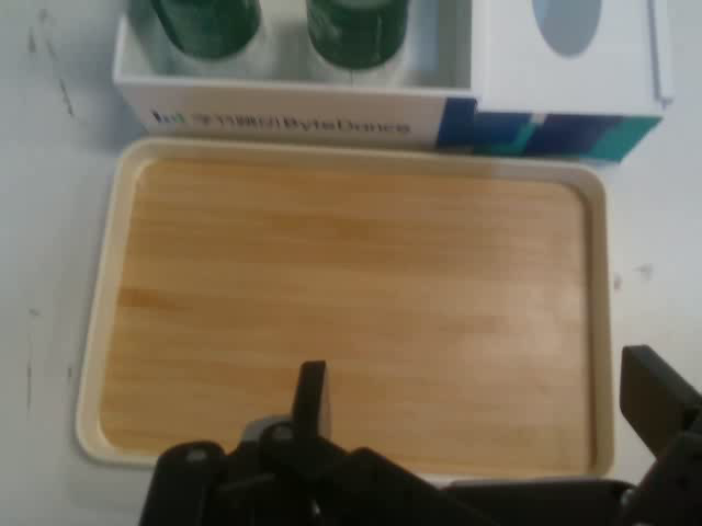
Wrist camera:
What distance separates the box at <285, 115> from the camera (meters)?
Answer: Depth: 0.378 m.
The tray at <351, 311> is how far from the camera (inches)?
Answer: Close to 15.8 in.
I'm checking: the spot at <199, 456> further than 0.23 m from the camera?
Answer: No
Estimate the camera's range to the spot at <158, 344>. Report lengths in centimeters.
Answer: It's about 39.5 cm away.
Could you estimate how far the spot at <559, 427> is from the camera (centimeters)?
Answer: Somewhere near 38.8 cm.
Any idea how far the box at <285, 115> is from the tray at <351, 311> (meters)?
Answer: I'd say 0.122 m.
